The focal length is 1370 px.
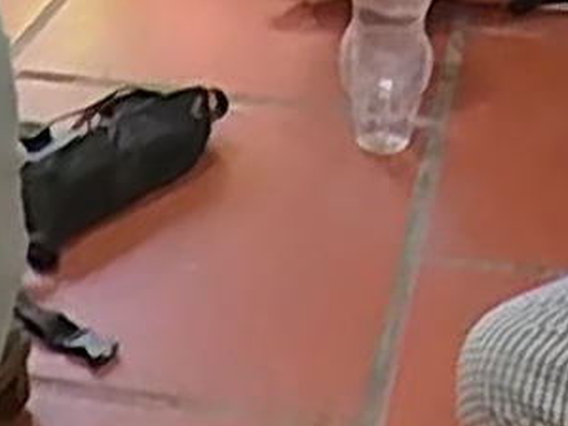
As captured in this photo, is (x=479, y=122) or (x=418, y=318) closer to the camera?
(x=418, y=318)

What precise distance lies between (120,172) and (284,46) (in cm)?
41.6

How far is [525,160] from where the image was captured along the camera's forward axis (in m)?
1.401

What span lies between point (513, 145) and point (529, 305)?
1.510 ft

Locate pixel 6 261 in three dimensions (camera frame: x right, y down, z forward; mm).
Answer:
(-186, 32, 927)

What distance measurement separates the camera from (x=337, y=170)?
1.441 meters

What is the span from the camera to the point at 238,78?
1.685 m

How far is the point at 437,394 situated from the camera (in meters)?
1.072

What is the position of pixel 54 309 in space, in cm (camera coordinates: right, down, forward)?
(-20.4, 8.5, 122.3)

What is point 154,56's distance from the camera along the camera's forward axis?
177.8 centimetres

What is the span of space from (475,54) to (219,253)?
0.415 m

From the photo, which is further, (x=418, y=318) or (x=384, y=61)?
(x=384, y=61)

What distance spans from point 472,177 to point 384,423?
1.423 ft

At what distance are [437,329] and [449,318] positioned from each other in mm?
19

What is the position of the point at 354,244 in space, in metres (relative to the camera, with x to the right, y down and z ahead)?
(0.074, 0.033, 1.437)

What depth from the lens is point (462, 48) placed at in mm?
1707

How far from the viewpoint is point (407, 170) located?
144.1 centimetres

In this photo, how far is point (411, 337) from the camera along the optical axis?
1.130 metres

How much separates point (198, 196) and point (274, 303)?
137 millimetres

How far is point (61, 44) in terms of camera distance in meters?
1.819
